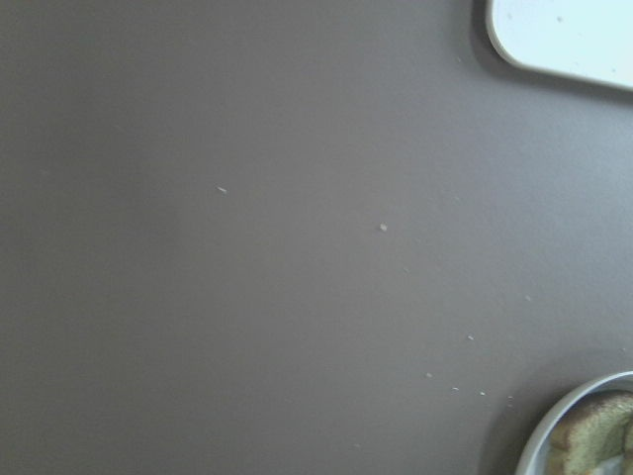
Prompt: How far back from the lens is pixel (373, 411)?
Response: 315 mm

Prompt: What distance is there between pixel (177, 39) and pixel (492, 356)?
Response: 305 mm

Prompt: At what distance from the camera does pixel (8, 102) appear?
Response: 256 mm

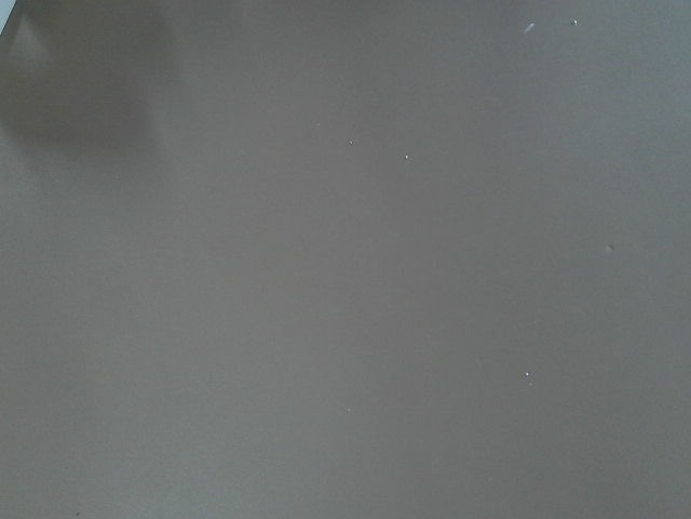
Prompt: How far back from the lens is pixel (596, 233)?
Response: 360 mm

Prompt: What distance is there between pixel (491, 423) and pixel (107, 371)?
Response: 286 mm

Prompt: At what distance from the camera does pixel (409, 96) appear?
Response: 363 mm

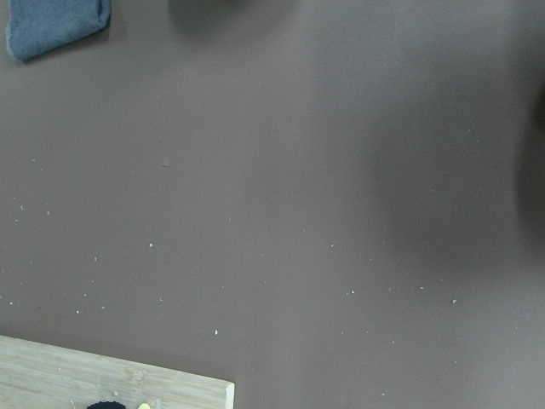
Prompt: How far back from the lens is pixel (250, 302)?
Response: 337 mm

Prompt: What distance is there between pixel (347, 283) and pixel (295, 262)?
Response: 46 mm

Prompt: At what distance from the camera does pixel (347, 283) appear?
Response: 315 mm

